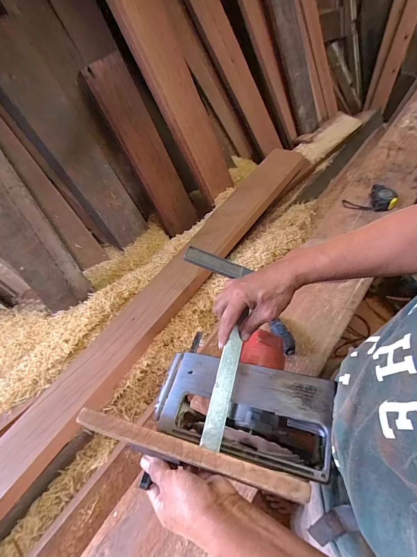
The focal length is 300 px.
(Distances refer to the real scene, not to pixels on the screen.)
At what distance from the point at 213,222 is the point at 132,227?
0.315 meters

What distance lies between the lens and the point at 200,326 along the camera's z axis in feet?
3.101

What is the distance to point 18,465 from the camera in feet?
2.308

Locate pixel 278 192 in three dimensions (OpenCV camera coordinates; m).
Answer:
(0.283, -0.347, 1.232)

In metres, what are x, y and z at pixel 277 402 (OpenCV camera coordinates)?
(0.098, 0.176, 0.431)

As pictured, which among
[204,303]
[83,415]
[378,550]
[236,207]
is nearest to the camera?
[378,550]

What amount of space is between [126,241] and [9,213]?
1.328ft

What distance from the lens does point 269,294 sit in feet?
1.463

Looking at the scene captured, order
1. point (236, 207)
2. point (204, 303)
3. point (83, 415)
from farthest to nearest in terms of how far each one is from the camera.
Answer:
point (236, 207), point (204, 303), point (83, 415)

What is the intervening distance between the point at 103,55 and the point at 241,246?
2.440ft

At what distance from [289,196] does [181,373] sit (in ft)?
3.255

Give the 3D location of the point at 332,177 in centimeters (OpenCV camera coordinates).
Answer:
(54.6, -44.5, 134.1)

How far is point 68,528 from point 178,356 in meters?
0.519

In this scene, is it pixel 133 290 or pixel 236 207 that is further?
pixel 236 207

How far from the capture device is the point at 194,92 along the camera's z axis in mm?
1114

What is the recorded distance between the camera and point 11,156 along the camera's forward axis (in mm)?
840

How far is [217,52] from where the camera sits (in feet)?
4.052

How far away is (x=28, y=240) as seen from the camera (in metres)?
0.867

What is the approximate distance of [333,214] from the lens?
94.8 cm

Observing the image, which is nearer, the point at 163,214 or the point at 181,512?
the point at 181,512

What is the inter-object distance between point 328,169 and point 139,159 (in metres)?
0.823

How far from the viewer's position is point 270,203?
120.1cm

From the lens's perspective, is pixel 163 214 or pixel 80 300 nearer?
pixel 80 300
